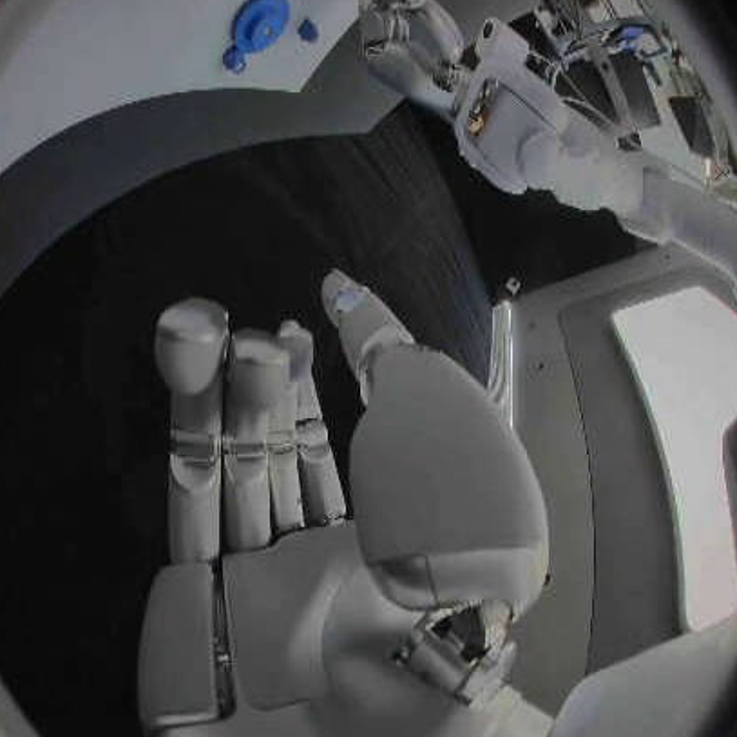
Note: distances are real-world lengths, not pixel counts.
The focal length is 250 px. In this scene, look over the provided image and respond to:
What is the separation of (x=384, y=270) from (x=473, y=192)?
6.259ft

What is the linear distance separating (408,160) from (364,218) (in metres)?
0.907

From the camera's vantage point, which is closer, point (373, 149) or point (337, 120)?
point (337, 120)

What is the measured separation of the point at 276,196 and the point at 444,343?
1188 millimetres

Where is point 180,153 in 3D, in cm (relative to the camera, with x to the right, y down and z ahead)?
(-23.6, -23.0, 21.0)

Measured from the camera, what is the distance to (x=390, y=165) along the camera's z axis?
1.320 meters

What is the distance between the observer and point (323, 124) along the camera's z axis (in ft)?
1.402

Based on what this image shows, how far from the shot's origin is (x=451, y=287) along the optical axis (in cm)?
175.8

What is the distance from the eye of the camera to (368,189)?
3.602ft

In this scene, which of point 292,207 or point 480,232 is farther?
point 480,232

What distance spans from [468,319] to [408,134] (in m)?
1.333

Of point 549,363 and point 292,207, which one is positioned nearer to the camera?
point 292,207

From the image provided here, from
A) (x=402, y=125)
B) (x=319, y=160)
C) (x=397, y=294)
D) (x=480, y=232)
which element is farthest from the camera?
(x=480, y=232)

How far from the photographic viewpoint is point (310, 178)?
0.808 meters

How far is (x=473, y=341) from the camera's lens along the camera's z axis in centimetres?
199.0

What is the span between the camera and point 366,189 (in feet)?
3.562

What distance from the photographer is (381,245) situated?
1.114m

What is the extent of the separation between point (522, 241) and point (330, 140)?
7.312 feet

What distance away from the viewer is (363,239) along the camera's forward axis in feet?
3.312

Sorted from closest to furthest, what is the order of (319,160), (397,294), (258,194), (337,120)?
(337,120) < (258,194) < (319,160) < (397,294)

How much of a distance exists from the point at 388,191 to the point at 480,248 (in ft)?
5.789

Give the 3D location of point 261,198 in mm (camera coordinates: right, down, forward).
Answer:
(-317, -423, 634)

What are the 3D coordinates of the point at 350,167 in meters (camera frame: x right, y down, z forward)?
(-0.071, -0.761, 1.009)
